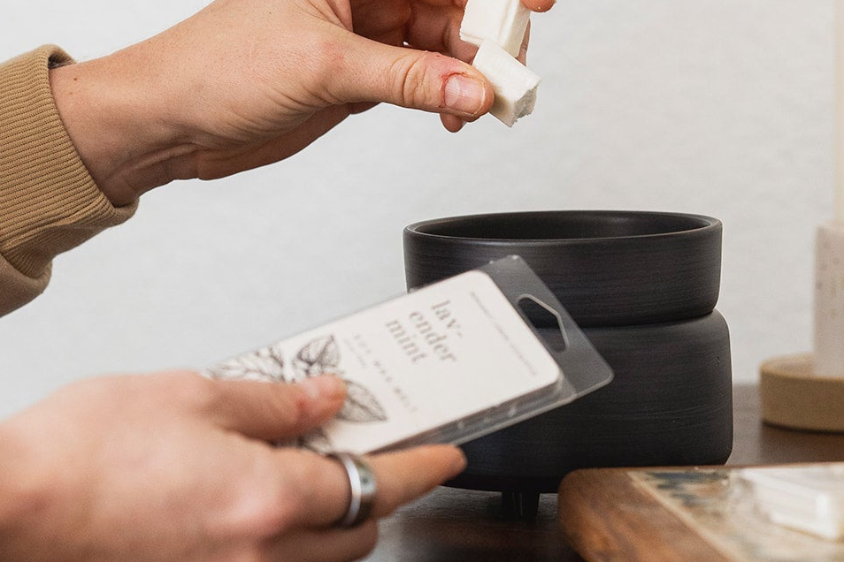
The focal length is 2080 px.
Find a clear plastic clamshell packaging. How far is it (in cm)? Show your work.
Location: (439, 361)
Opposite edges: (211, 375), (585, 341)
Apparent span = √((585 - 211)² + (375 - 341)²) = 376 px
True span ≈ 12.1 cm
Depth = focal length · true span / apparent span = 2080 · 12.1 / 376 = 66.9 cm
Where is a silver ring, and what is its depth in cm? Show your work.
Location: (357, 489)
Opposite edges: (354, 455), (357, 525)
Apparent span = √((357 - 354)² + (525 - 455)²) = 70 px
True span ≈ 2.1 cm
Depth = focal length · true span / apparent span = 2080 · 2.1 / 70 = 62.4 cm
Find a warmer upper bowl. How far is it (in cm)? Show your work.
Location: (586, 260)
Opposite edges: (402, 239), (720, 273)
Apparent span = √((720 - 402)² + (273 - 239)²) = 320 px
True span ≈ 11.0 cm
Depth = focal length · true span / apparent span = 2080 · 11.0 / 320 = 71.5 cm
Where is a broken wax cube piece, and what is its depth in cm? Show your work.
Location: (507, 82)
Opposite edges: (485, 40), (523, 117)
Apparent span = √((523 - 485)² + (117 - 40)²) = 86 px
True span ≈ 3.2 cm
Depth = focal length · true span / apparent span = 2080 · 3.2 / 86 = 77.4 cm
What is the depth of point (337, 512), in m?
0.612
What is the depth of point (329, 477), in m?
0.609
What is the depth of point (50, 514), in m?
0.591
